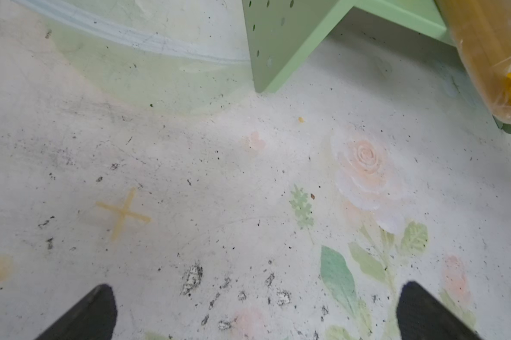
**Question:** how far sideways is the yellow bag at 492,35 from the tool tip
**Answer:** 0.165 m right

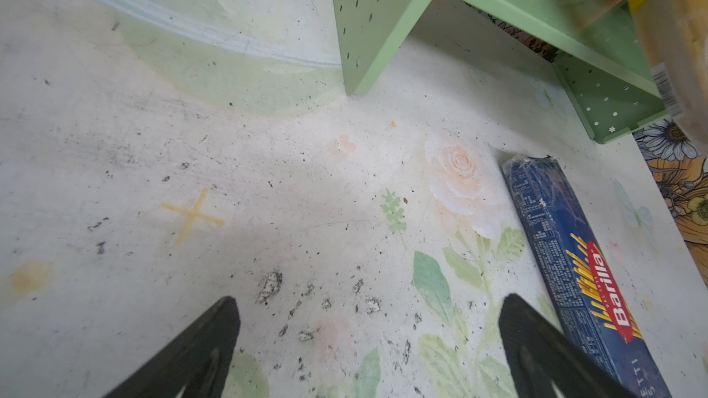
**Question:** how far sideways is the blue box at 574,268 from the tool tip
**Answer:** 0.194 m right

